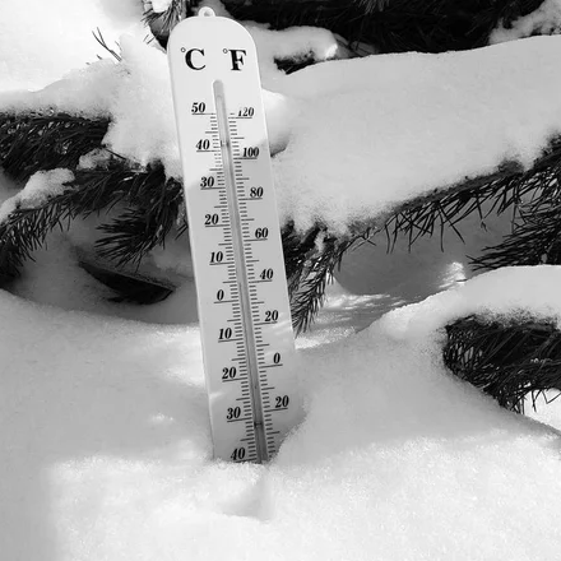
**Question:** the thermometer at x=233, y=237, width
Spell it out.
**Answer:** Four centimetres

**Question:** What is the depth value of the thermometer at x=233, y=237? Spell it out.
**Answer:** Forty-six centimetres

